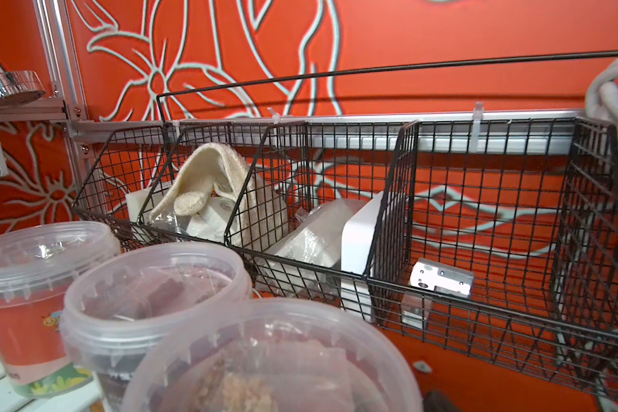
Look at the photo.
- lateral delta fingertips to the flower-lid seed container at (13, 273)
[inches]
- Approximately 4.9 inches left.
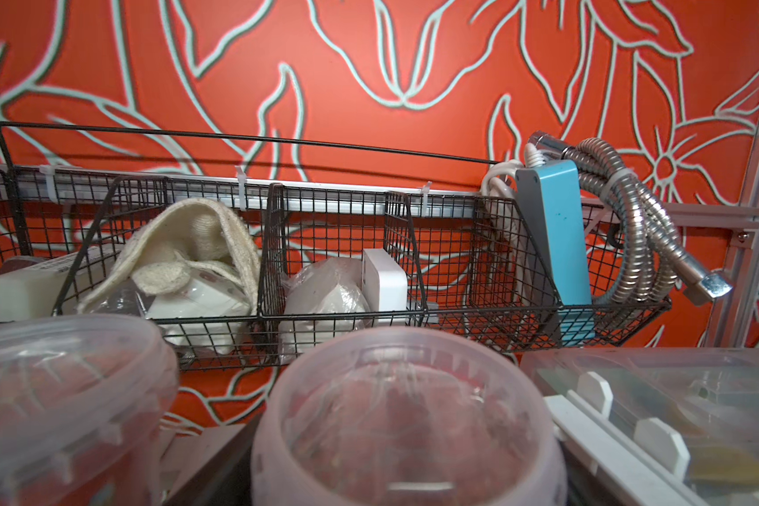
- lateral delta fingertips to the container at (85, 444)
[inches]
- Approximately 2.6 inches left.
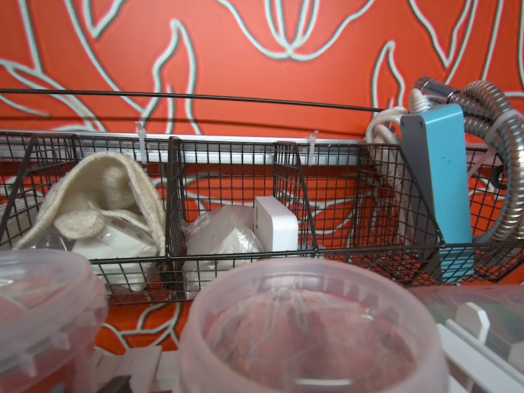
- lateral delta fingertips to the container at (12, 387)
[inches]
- Approximately 2.3 inches left.
